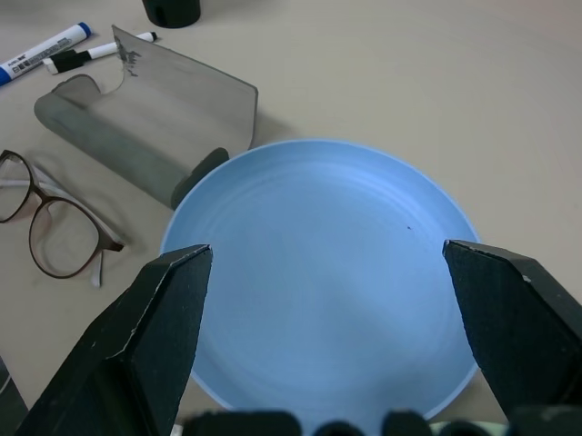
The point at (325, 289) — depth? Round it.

0.15 m

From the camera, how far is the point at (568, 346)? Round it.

0.06 m

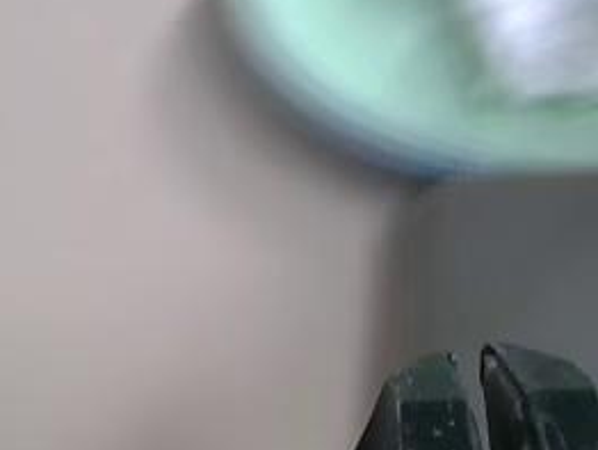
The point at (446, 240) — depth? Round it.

0.22 m

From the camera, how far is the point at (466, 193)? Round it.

0.23 m

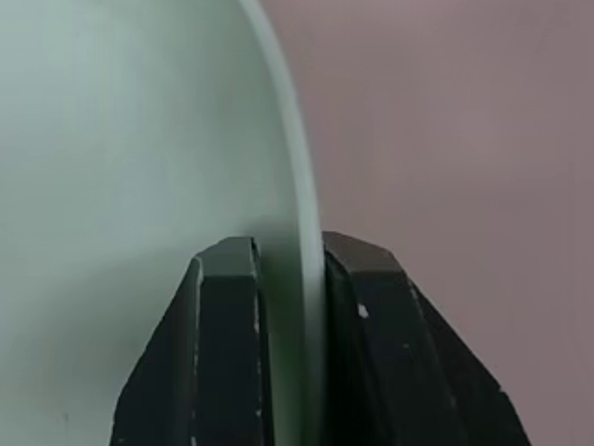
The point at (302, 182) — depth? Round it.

0.09 m

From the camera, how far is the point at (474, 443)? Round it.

0.07 m

